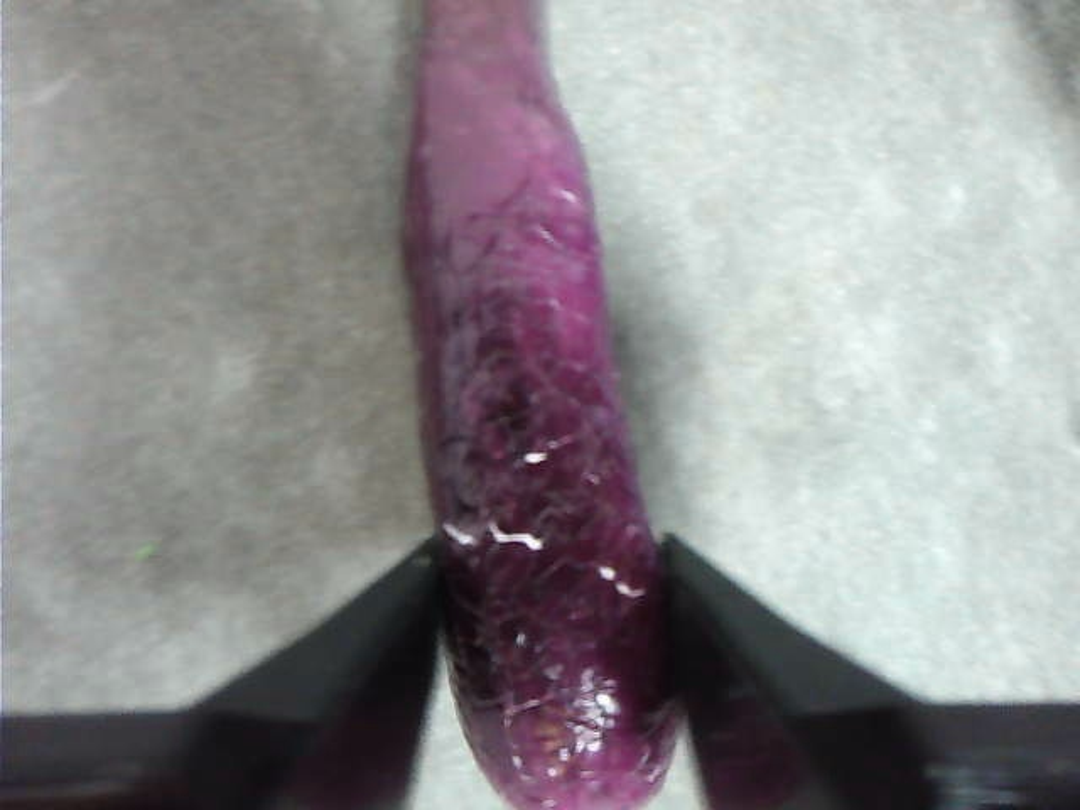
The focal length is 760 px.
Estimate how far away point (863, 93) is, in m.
0.17
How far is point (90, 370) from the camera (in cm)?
14.0
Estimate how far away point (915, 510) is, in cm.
17.1
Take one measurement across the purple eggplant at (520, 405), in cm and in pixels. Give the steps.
Physical size ≈ 2.9 cm
Opposite edges: (424, 416), (618, 394)
Size in the image = √((618 - 424)² + (416 - 394)²) = 195 px
